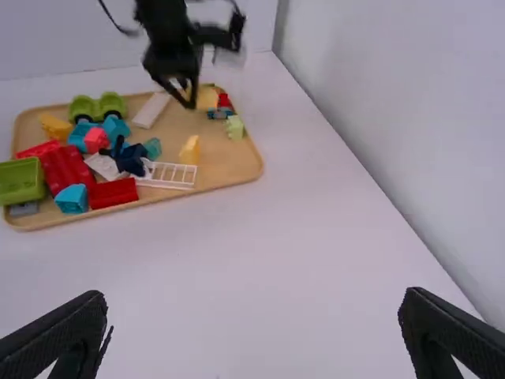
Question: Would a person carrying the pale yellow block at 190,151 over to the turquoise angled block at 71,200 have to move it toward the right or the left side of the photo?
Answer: left

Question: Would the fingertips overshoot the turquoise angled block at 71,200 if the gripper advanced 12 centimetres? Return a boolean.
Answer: false

